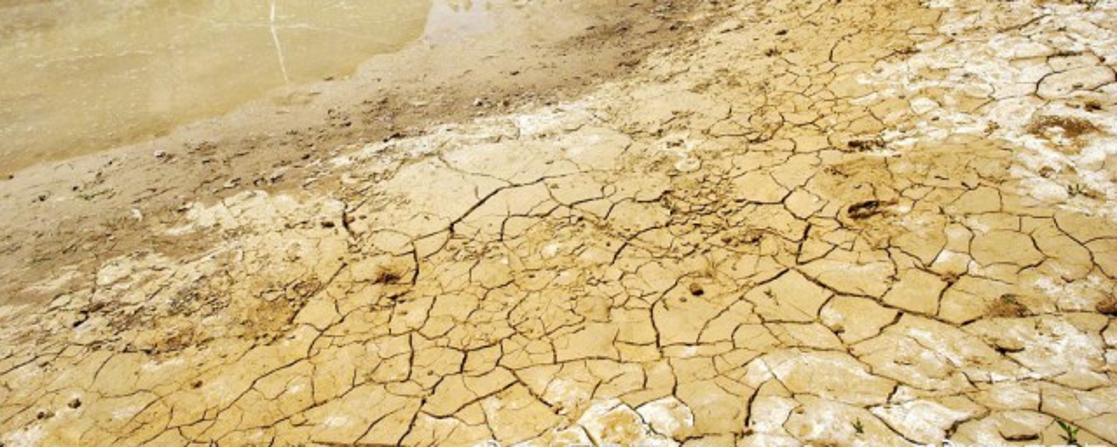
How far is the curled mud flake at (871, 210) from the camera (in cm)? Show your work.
Edge pixels: (846, 214), (896, 203)
Real span ~ 24.5 cm
Apparent span = sqrt((896 - 846)**2 + (214 - 203)**2) = 51 px
Focal length ~ 590 px
Depth = focal length * real span / apparent span = 590 * 24.5 / 51 = 283.4 cm
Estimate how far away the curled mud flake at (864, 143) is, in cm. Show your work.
Edge pixels: (846, 145), (886, 143)
Real span ~ 21.8 cm
Apparent span = sqrt((886 - 846)**2 + (145 - 143)**2) = 40 px
Depth = focal length * real span / apparent span = 590 * 21.8 / 40 = 321.6 cm
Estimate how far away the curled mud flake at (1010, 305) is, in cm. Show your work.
Edge pixels: (986, 310), (1029, 310)
Real span ~ 16.4 cm
Apparent span = 1029 - 986 = 43 px
Depth = focal length * real span / apparent span = 590 * 16.4 / 43 = 225.0 cm
